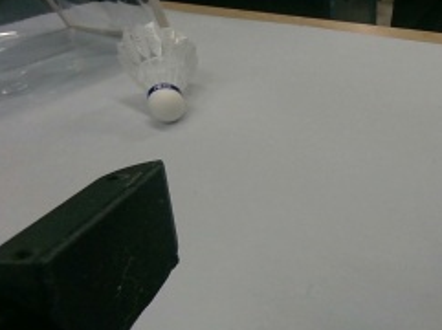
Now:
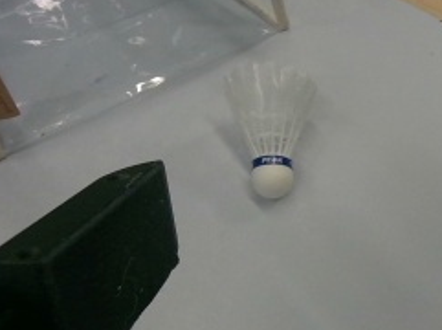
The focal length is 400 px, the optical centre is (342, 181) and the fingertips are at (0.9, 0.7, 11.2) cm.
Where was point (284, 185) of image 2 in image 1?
[178, 106]
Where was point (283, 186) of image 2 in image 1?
[177, 106]
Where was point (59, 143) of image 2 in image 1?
out of view
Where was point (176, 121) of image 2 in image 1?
[83, 103]
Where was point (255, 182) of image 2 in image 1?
[152, 108]
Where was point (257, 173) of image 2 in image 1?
[152, 99]
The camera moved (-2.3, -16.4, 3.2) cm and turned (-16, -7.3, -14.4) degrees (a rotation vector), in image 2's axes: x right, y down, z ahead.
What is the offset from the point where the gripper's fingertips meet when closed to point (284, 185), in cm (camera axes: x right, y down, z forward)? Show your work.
Same point in image 1: (178, 106)
Lens distortion: small
Corrected for the turn = (178, 106) rotated by (16, 7.3, 14.4) degrees = (260, -49)
Parallax in y = -49 - 185 = -234 px
Pixels from centre = -49 - 181 = -230 px
Depth = (focal length × move down - pixels from centre × move ahead) / parallax = (400 × (-16.4) - (-230) × 3.2) / (-234) = (-6560 - (-736)) / (-234) = -5824 / (-234) = 24.9 cm
Right of the camera = (x - centre x) × depth / focal length = (284 - 342) × 24.9 / 400 = -3.6 cm
Down from the camera = (y - centre y) × depth / focal length = (185 - 181) × 24.9 / 400 = 0.2 cm
Offset = (right, down, depth) - fingertips = (-3.6, 0.2, 24.9) - (0.9, 0.7, 11.2) = (-4.5, -0.5, 13.7) cm
If I closed now, would that point be between the fingertips? no
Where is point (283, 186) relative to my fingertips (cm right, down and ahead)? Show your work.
Same point in image 1: (177, 106)
Lens distortion: small
Corrected for the turn = (177, 106) rotated by (16, 7.3, 14.4) degrees = (259, -49)
Parallax in y = -49 - 186 = -235 px
Pixels from centre = -49 - 181 = -230 px
Depth = (focal length × move down - pixels from centre × move ahead) / parallax = (400 × (-16.4) - (-230) × 3.2) / (-235) = (-6560 - (-736)) / (-235) = -5824 / (-235) = 24.8 cm
Right of the camera = (x - centre x) × depth / focal length = (283 - 342) × 24.8 / 400 = -3.7 cm
Down from the camera = (y - centre y) × depth / focal length = (186 - 181) × 24.8 / 400 = 0.3 cm
Offset = (right, down, depth) - fingertips = (-3.7, 0.3, 24.8) - (0.9, 0.7, 11.2) = (-4.6, -0.4, 13.6) cm
If I closed now, would that point be between the fingertips? no
